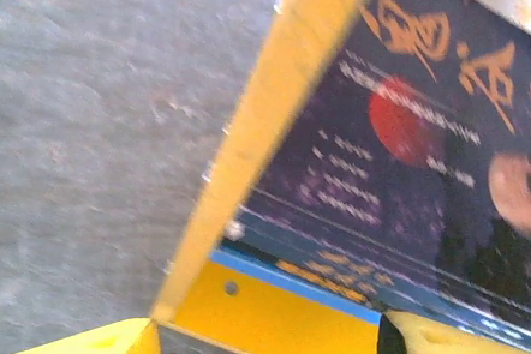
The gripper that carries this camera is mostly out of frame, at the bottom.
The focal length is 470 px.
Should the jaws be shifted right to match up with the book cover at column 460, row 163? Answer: Yes.
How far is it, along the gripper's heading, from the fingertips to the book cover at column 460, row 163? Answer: About 0.103 metres.
